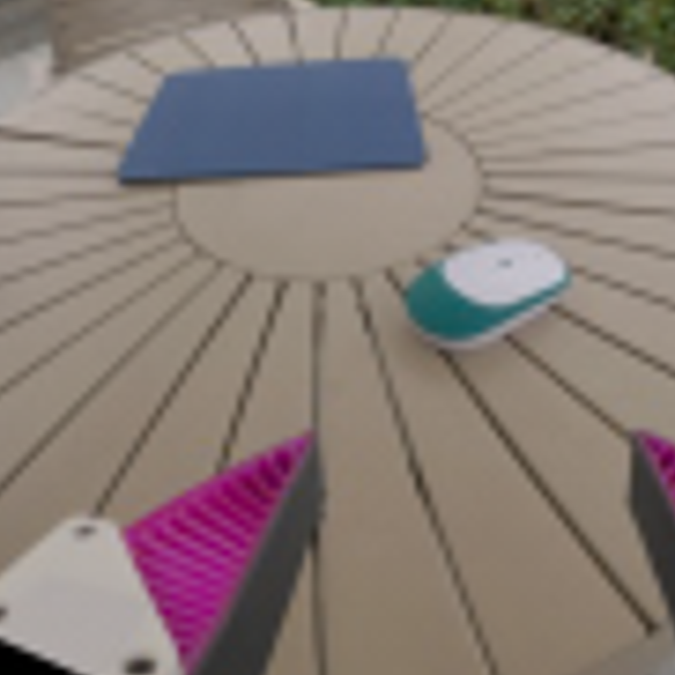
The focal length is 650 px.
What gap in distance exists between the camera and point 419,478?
312 mm

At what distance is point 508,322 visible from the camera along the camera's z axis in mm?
346

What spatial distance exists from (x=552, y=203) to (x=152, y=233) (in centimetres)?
29.0

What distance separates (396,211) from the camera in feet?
1.48

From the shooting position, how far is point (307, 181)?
48.1cm

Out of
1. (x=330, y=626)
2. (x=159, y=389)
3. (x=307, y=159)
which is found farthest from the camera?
(x=307, y=159)

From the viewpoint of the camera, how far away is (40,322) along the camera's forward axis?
0.39m

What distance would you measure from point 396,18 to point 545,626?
2.275 ft

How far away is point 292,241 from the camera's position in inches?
17.06

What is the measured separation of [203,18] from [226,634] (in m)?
1.22

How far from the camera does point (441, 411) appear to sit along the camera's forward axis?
0.33m

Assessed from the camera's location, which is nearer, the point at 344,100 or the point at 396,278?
the point at 396,278

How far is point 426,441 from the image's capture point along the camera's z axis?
0.32 metres

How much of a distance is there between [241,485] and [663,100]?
1.924ft

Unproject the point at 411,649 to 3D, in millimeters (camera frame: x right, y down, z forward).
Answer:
(23, 131, 247)

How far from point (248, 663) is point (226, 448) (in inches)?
9.12

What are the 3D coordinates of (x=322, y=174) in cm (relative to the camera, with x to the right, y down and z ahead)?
(-1.3, -12.3, 48.7)

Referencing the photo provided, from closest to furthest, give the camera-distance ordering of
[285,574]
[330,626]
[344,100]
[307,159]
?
1. [285,574]
2. [330,626]
3. [307,159]
4. [344,100]

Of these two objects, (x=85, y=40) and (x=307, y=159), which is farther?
(x=85, y=40)

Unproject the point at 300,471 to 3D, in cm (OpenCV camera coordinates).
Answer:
(-0.9, 3.1, 14.6)

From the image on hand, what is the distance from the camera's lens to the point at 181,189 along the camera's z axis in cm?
48.6

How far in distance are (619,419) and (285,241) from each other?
242mm
